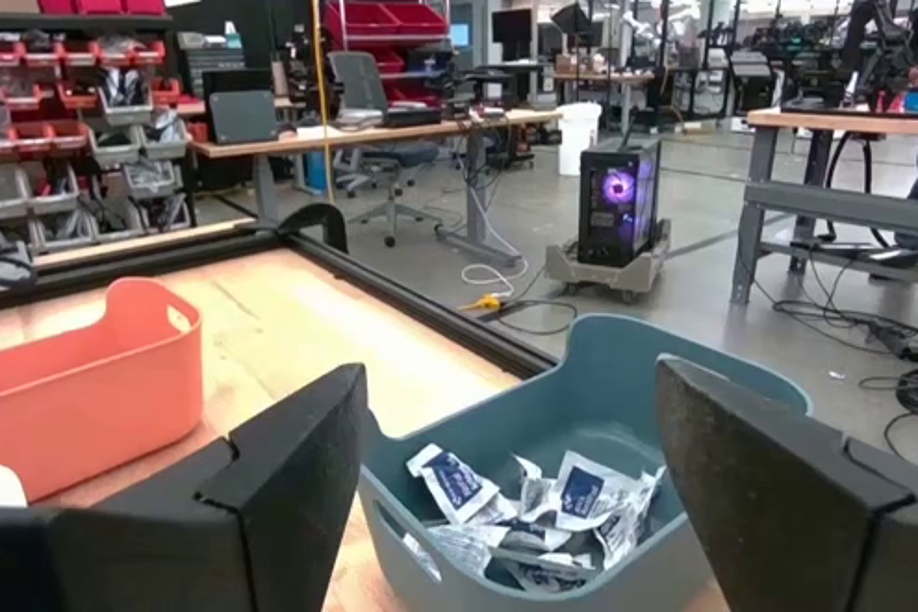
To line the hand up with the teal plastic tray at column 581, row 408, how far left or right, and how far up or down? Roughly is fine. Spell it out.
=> Right by seventy-five millimetres / down by one hundred fifty-six millimetres
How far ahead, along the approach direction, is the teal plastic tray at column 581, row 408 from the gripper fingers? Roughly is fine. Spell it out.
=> Two hundred thirty-six millimetres
